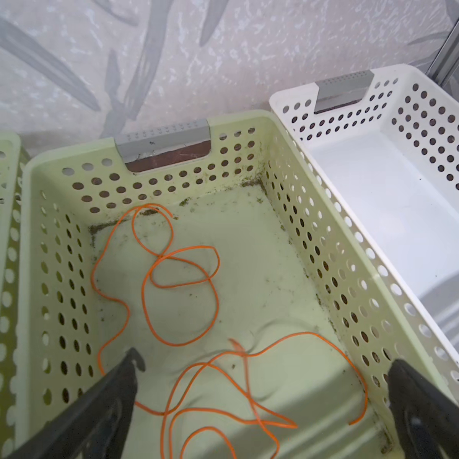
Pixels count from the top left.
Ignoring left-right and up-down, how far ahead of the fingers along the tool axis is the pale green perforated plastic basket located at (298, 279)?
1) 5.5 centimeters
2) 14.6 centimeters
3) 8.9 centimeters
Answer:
2
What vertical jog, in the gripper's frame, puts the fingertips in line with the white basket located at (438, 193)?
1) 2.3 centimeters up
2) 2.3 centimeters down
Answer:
2
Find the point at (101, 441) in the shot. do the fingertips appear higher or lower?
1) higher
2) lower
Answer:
1
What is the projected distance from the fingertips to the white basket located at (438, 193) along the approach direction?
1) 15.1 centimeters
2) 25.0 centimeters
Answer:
2
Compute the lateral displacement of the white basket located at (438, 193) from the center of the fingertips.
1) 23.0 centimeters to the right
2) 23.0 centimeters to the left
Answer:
1
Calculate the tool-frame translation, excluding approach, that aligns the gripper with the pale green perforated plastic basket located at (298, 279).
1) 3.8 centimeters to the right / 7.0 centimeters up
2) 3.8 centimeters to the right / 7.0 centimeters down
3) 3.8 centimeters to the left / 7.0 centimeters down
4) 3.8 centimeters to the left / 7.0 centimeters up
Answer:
2
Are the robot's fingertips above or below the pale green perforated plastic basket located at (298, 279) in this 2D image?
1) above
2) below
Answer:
2
